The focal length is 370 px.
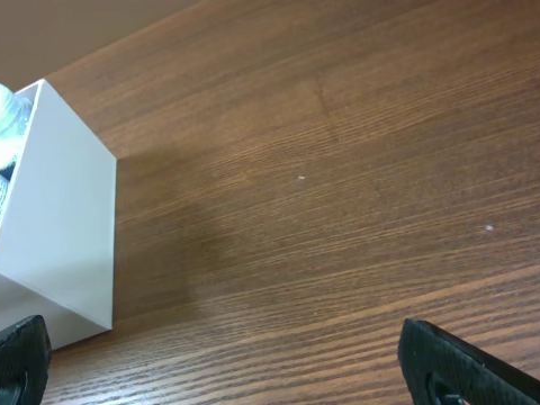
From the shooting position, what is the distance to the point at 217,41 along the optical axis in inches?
17.40

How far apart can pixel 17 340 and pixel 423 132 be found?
267mm

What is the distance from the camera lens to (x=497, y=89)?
272 millimetres

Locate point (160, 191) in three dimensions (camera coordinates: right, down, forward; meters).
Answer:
(-0.097, -0.009, 0.315)

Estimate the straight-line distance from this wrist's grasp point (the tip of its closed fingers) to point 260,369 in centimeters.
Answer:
12.5

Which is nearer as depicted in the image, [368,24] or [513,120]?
[513,120]

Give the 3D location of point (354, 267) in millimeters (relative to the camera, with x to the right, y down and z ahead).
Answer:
(50, 39, 225)

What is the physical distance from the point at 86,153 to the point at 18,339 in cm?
26.2

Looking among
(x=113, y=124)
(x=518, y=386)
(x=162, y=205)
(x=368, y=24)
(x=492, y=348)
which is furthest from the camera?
(x=113, y=124)

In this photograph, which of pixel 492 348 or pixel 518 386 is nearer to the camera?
pixel 518 386

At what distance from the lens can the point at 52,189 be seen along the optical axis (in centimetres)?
23.9

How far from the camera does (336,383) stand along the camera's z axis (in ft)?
0.627

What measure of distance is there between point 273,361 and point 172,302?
83mm

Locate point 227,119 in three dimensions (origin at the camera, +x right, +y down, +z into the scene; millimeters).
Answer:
(-41, -79, 345)

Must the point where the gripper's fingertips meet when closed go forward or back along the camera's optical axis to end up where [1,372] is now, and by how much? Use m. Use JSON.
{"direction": "back", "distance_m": 0.025}

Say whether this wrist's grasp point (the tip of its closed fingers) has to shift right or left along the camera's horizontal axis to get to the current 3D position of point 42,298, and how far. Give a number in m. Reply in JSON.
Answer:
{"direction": "left", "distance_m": 0.122}

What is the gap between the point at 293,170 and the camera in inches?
11.17

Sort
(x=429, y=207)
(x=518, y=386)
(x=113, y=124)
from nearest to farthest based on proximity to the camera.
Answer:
(x=518, y=386) → (x=429, y=207) → (x=113, y=124)

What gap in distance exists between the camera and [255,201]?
0.277 meters

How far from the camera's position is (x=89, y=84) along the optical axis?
0.489 m

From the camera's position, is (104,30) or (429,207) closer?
(429,207)

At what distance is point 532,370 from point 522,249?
61mm

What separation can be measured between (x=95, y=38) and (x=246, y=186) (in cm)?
43.1

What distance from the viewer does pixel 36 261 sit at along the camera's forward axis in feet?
0.656

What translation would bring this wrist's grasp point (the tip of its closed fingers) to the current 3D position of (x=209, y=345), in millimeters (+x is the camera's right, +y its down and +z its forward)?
(-27, 53, 126)

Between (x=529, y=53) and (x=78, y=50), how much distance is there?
0.573 metres

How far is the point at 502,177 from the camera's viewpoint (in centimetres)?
23.2
